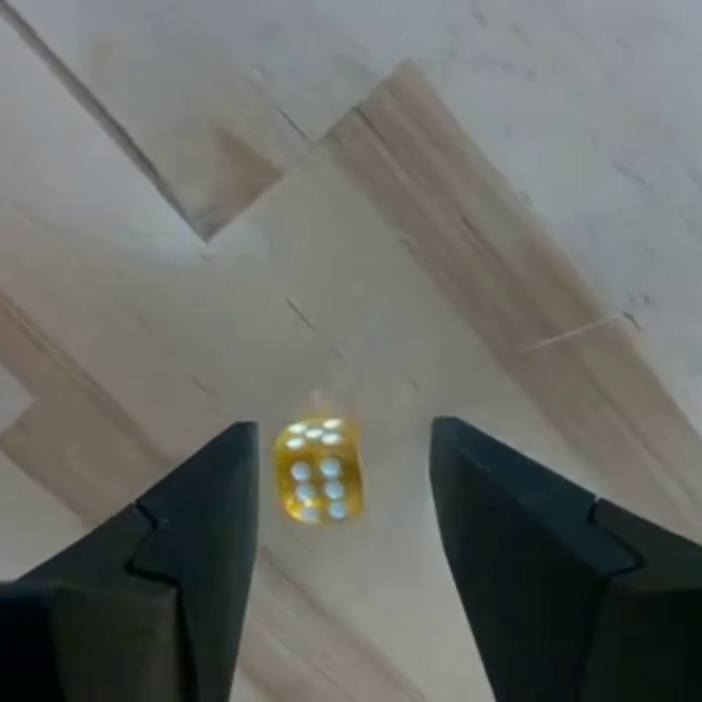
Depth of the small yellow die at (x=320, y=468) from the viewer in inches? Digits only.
4.3
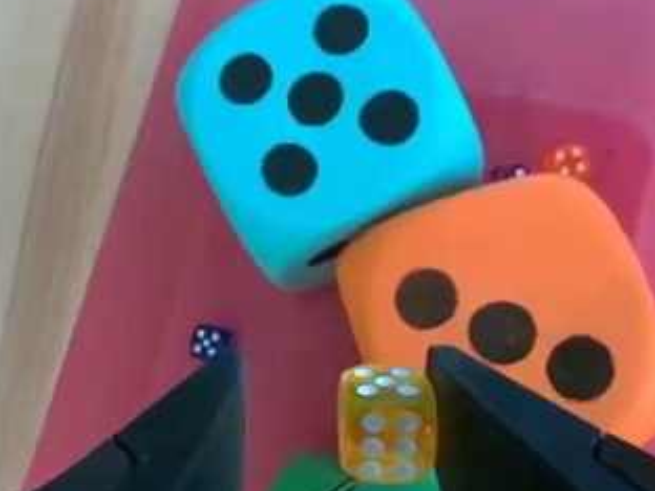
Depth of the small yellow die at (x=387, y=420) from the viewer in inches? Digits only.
3.8
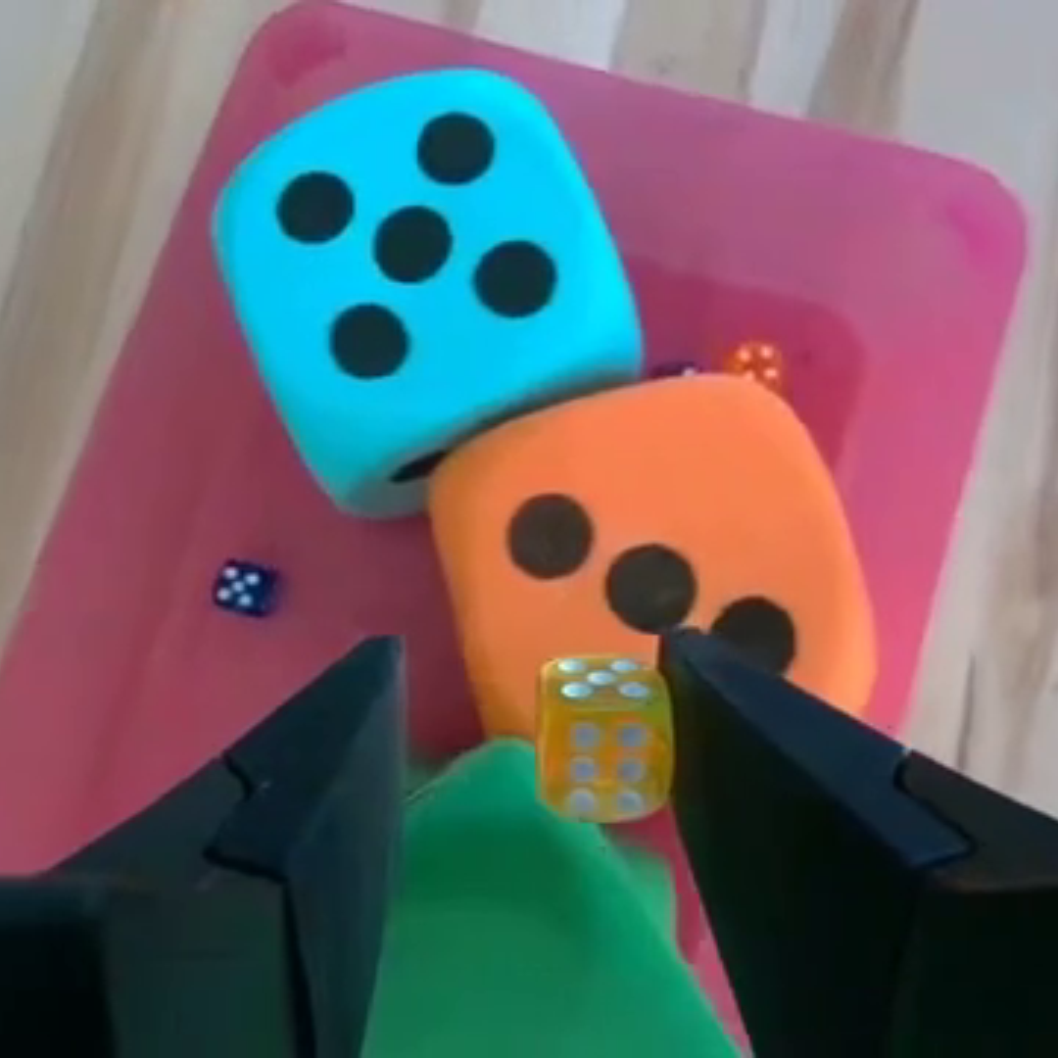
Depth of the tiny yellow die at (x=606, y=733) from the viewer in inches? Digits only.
3.8
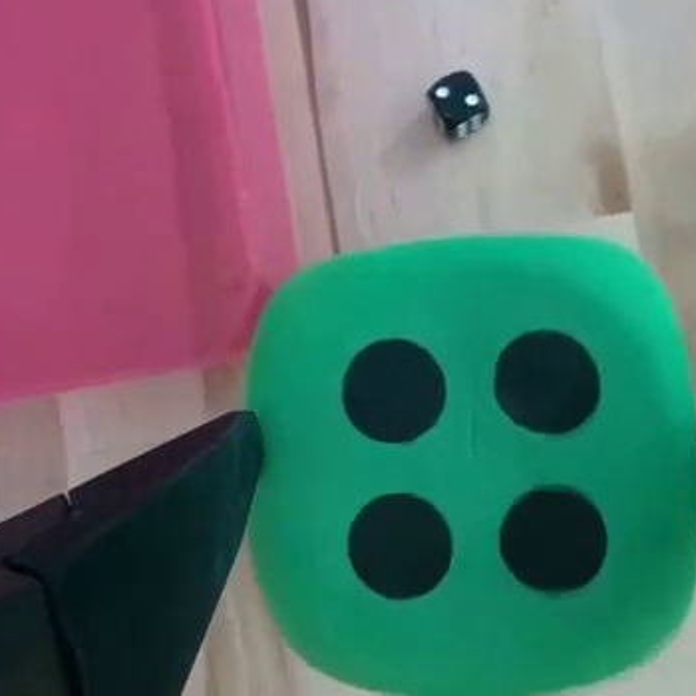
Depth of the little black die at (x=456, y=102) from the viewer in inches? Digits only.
7.0
